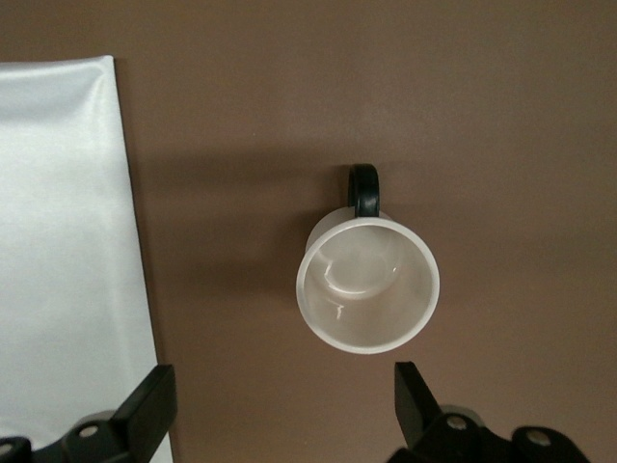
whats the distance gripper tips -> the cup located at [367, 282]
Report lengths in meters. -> ~0.179 m
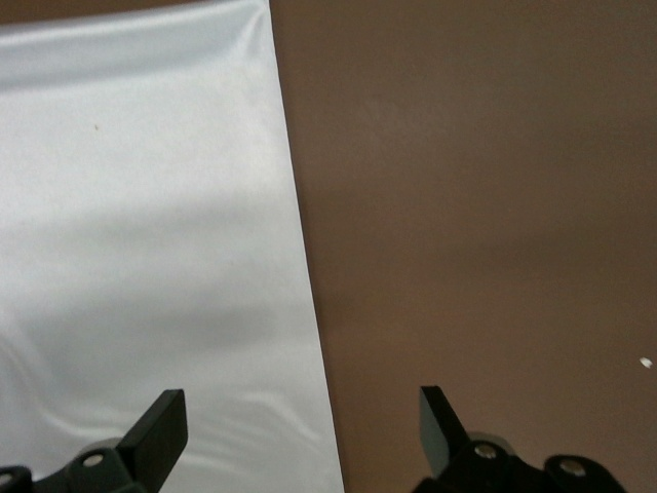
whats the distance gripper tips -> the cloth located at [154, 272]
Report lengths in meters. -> ~0.225 m
